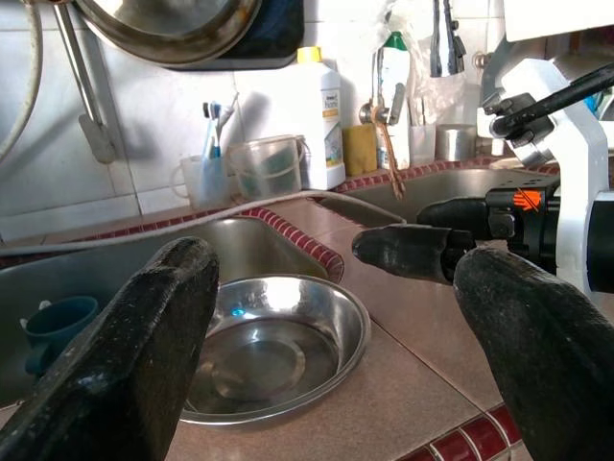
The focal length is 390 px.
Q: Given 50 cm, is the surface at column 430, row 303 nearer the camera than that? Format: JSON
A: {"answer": true}
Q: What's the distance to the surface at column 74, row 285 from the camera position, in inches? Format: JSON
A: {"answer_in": 21.2}
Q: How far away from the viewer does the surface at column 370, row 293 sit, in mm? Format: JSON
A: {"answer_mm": 326}
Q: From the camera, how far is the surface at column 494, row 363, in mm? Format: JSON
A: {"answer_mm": 84}
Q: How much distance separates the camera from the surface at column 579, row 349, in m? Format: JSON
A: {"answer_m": 0.061}
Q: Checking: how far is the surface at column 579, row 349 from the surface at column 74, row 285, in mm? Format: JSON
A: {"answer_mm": 609}
